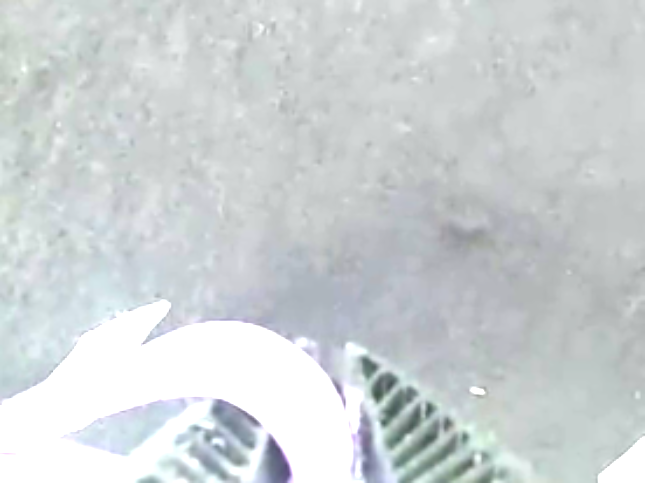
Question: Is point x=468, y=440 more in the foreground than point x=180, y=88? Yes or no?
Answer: yes

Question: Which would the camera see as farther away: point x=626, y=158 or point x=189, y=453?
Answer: point x=626, y=158

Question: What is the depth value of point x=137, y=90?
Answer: 21.9 centimeters

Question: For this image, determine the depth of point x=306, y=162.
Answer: 22.3 centimeters

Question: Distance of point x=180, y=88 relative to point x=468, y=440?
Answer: 14.2 centimeters

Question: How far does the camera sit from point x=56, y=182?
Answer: 22.0 centimeters

